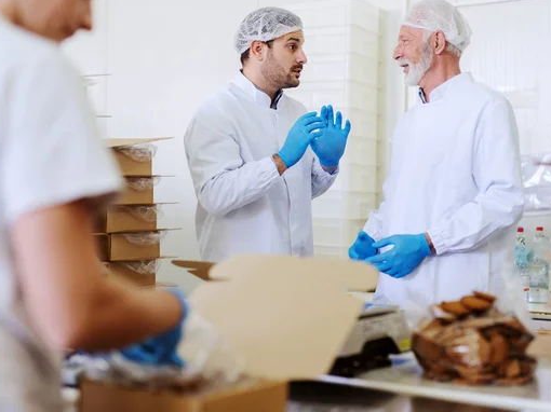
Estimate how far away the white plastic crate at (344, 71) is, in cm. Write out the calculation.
Endpoints: (304, 68), (378, 71)
Physical span ≈ 37.0 cm
Span in the image = √((378 − 304)² + (71 − 68)²) = 74 px
Focal length ≈ 750 px
Distance from the camera = focal length × physical span / span in the image = 750 × 37.0 / 74 = 375.0 cm
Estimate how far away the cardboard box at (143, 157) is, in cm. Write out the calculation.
Endpoints: (106, 139), (172, 138)
Physical span ≈ 26.1 cm
Span in the image = √((172 − 106)² + (139 − 138)²) = 66 px
Distance from the camera = focal length × physical span / span in the image = 750 × 26.1 / 66 = 296.6 cm
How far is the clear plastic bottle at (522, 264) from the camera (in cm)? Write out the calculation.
Endpoints: (523, 228), (523, 296)
Physical span ≈ 30.7 cm
Span in the image = 296 − 228 = 68 px
Distance from the camera = focal length × physical span / span in the image = 750 × 30.7 / 68 = 338.6 cm
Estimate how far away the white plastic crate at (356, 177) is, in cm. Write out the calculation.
Endpoints: (331, 186), (376, 190)
Physical span ≈ 22.6 cm
Span in the image = √((376 − 331)² + (190 − 186)²) = 45 px
Distance from the camera = focal length × physical span / span in the image = 750 × 22.6 / 45 = 376.7 cm
